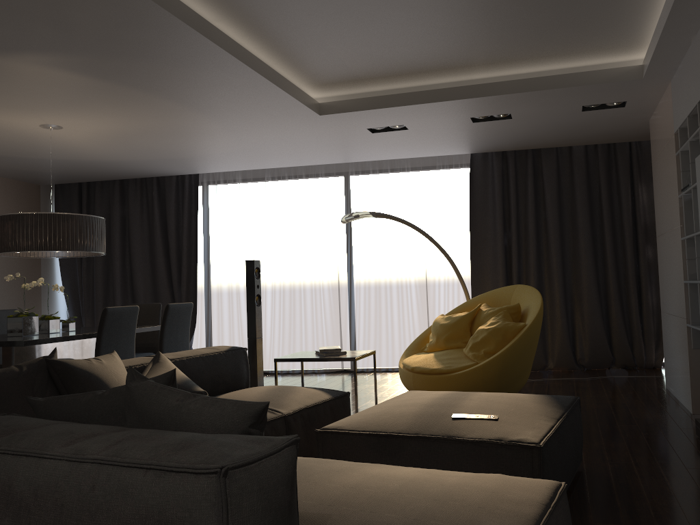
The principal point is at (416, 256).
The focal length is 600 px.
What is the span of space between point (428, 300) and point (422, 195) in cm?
129

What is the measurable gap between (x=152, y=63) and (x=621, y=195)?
4.87 meters

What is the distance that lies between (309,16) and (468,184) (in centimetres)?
393

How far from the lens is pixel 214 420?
160 centimetres

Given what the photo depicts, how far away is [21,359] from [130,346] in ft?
2.84

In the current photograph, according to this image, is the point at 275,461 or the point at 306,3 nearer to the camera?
the point at 275,461

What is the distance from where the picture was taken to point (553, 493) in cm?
180

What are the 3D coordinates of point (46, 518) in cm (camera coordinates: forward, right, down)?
(134, -82, 58)

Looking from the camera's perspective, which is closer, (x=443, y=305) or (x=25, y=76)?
(x=25, y=76)

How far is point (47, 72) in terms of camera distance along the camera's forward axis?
388cm

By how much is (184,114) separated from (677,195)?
3942 millimetres

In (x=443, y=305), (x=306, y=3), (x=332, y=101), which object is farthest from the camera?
(x=443, y=305)

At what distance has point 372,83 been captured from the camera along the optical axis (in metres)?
4.89

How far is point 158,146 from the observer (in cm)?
591

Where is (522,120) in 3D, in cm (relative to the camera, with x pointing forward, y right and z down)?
(550, 98, -124)

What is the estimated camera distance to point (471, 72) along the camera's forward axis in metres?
4.73

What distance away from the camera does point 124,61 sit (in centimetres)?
375

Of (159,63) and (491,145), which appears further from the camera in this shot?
(491,145)

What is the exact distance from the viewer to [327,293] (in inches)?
294

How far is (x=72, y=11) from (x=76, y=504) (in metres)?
2.73

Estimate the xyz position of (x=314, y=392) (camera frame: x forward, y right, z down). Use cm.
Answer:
(359, -61, 81)

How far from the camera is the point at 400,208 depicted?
7412 mm

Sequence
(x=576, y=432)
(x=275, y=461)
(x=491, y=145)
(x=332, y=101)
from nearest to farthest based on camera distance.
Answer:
1. (x=275, y=461)
2. (x=576, y=432)
3. (x=332, y=101)
4. (x=491, y=145)
